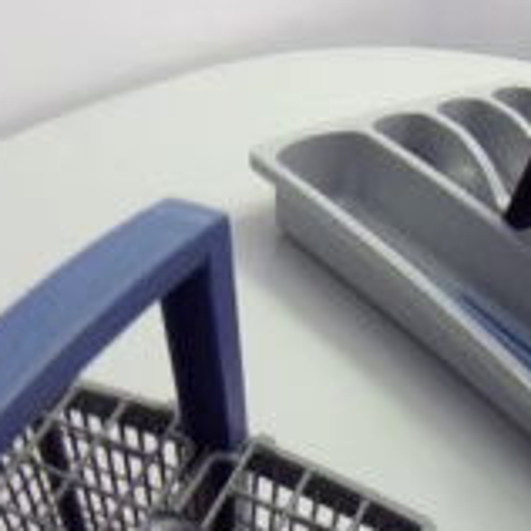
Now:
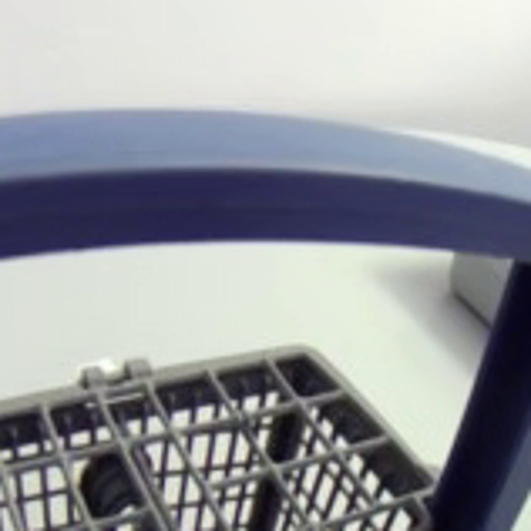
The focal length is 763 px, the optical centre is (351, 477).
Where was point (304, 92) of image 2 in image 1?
[133, 55]
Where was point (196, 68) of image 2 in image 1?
[18, 66]
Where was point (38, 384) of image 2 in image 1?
out of view
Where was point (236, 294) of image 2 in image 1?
hidden
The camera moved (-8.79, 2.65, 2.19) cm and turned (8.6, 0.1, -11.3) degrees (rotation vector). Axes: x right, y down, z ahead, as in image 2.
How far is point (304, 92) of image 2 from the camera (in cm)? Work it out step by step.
In image 1: (133, 55)
Lens distortion: too large to triangulate
Depth by eye ~ 63.6 cm
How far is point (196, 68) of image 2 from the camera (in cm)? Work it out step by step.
In image 1: (18, 66)
Lens distortion: too large to triangulate
Depth by eye ~ 55.9 cm
